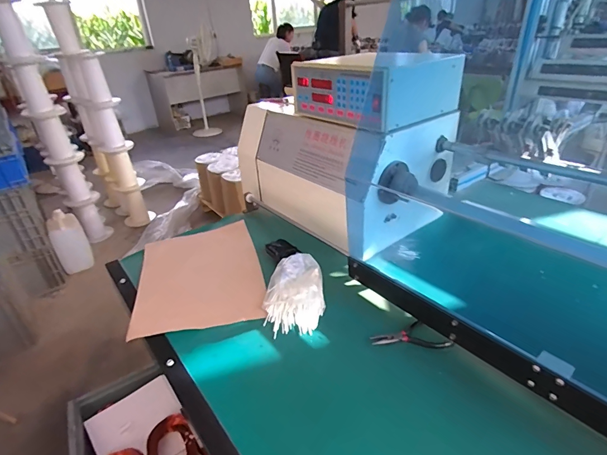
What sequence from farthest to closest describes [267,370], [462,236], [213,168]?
1. [213,168]
2. [462,236]
3. [267,370]

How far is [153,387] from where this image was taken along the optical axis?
114.0 cm

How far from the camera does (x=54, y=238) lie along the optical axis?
2117mm

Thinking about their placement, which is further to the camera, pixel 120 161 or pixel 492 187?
pixel 120 161

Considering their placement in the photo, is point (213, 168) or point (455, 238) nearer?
point (455, 238)

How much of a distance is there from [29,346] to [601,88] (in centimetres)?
253.8

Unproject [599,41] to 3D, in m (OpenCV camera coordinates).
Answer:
(0.800, -0.503, 0.973)

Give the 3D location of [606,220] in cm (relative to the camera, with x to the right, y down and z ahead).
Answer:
(74.7, -1.7, 88.4)

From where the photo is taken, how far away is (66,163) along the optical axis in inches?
93.40

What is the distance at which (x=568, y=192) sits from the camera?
2.168 metres

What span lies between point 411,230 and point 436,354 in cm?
37.1

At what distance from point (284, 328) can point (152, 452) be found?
692mm

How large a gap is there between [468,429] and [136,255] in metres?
0.761

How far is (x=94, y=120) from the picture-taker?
248.7 centimetres

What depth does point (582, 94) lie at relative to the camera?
3.192 feet

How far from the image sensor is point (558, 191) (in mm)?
2204

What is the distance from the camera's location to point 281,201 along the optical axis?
103.3cm

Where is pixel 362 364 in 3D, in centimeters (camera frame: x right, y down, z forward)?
(9.2, 21.4, 55.8)

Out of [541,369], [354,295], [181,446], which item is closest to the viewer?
[541,369]

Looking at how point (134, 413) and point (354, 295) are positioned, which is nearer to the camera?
point (354, 295)

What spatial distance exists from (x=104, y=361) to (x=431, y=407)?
5.393 ft

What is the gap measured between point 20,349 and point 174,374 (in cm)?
177.6

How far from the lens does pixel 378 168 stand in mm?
693
